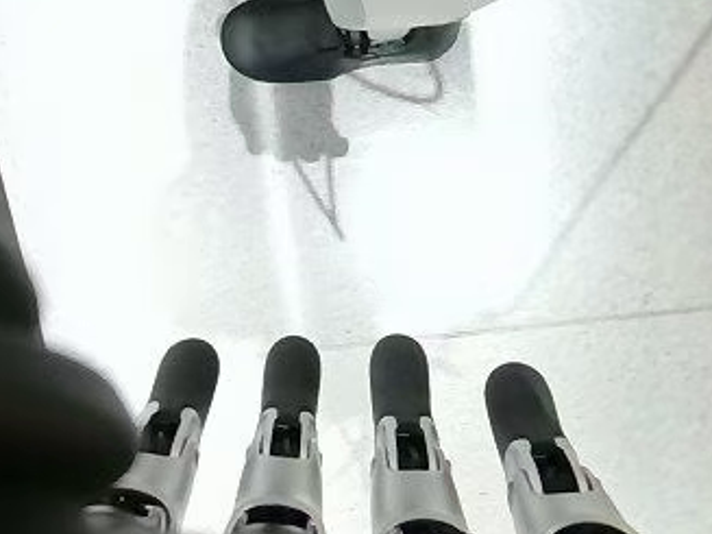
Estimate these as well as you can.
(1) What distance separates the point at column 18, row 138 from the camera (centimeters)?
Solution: 49.0
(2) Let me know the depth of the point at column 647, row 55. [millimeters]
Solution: 490
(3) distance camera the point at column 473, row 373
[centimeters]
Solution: 51.9
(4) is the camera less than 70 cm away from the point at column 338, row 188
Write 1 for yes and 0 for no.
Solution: 1
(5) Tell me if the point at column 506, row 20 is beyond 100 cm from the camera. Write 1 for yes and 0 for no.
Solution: 0
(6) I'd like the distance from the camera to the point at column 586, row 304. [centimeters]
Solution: 51.3
